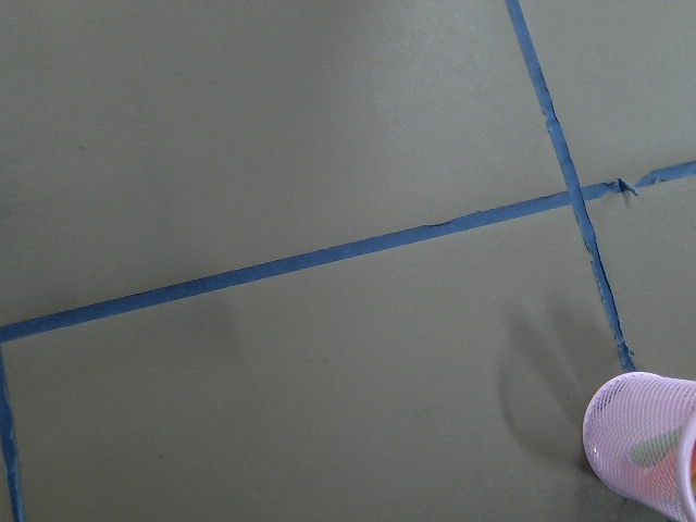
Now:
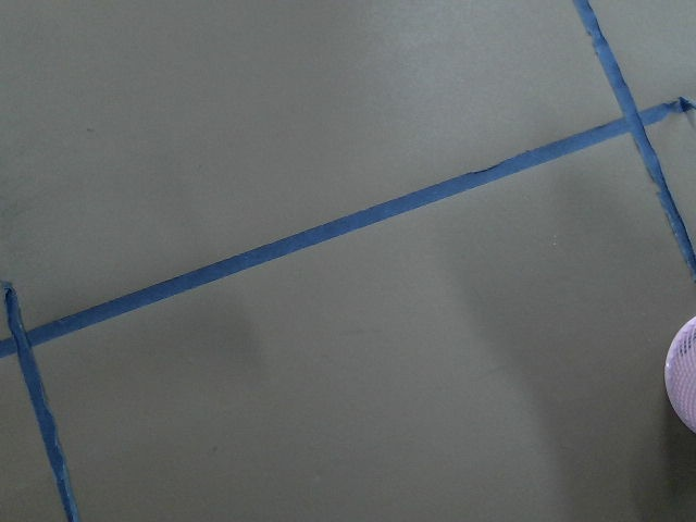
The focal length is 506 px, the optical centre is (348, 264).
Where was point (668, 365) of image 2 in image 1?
[586, 420]
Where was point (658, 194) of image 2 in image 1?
[591, 263]
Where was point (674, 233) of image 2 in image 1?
[603, 299]
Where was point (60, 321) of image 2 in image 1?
[30, 321]
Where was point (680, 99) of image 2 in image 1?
[618, 180]
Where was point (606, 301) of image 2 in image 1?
[536, 355]
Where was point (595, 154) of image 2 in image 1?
[539, 221]
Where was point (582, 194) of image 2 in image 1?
[524, 255]
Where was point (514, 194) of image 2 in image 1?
[463, 249]
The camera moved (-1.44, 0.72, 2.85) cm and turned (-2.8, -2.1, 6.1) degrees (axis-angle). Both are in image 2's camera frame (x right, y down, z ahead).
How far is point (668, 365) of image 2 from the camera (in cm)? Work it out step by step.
In image 1: (586, 420)
Lens distortion: small
Corrected for the turn = (586, 420) rotated by (2.8, 2.1, -6.1) degrees = (620, 369)
Disparity in x = 620 - 668 = -48 px
Pixels from centre = 620 - 348 = 272 px
Depth = (focal length × move right - pixels from centre × move ahead) / disparity = (506 × (-1.44) - 272 × 2.85) / (-48) = (-728.64 - 775.2) / (-48) = -1503.84 / (-48) = 31.3 cm
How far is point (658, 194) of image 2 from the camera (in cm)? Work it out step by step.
In image 1: (591, 263)
Lens distortion: small
Corrected for the turn = (591, 263) rotated by (2.8, 2.1, -6.1) degrees = (612, 211)
Disparity in x = 612 - 658 = -46 px
Pixels from centre = 612 - 348 = 264 px
Depth = (focal length × move right - pixels from centre × move ahead) / disparity = (506 × (-1.44) - 264 × 2.85) / (-46) = (-728.64 - 752.4) / (-46) = -1481.04 / (-46) = 32.2 cm
